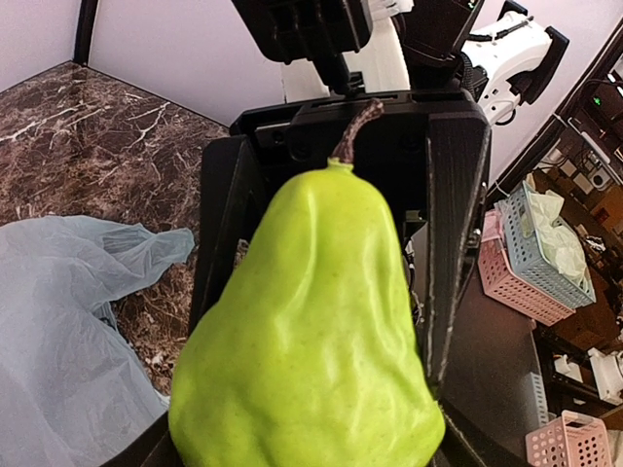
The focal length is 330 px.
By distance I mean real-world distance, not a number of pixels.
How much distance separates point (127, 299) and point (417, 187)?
0.317 metres

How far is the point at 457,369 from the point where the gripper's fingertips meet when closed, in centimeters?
45.2

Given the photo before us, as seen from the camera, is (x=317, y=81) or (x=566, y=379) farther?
(x=566, y=379)

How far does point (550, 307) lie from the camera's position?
1.954 ft

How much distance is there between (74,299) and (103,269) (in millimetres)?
45

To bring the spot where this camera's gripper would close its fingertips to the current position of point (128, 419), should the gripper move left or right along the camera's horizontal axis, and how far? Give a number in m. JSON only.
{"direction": "left", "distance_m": 0.086}

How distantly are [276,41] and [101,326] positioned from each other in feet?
0.648

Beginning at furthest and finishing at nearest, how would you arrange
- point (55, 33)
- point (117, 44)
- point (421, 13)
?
point (117, 44), point (55, 33), point (421, 13)

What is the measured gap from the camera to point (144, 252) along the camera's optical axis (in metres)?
0.271

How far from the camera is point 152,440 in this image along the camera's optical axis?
64 millimetres

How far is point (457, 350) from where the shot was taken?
476mm

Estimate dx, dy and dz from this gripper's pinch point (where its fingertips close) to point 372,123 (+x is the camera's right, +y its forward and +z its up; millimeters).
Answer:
(20, 11, 90)

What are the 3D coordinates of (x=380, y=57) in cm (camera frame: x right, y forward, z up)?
(2.8, 10.9, 6.5)

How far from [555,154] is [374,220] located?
0.722 metres

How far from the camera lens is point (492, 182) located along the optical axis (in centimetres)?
64.5

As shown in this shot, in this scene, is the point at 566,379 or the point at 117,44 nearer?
the point at 566,379

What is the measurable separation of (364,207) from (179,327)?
314 mm

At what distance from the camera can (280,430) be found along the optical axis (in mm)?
53

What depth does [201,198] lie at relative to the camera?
0.360 feet

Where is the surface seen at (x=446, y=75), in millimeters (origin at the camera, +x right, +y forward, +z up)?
(89, 178, 99)

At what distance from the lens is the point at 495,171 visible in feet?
2.070

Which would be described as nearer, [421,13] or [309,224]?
[309,224]

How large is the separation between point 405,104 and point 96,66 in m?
0.854

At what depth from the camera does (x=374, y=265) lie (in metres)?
0.064

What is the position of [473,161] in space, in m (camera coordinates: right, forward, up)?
(0.047, 0.083, 0.020)

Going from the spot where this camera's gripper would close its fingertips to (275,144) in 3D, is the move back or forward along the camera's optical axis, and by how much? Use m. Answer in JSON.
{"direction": "forward", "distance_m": 0.040}

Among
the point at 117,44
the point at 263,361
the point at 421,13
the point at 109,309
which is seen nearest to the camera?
the point at 263,361
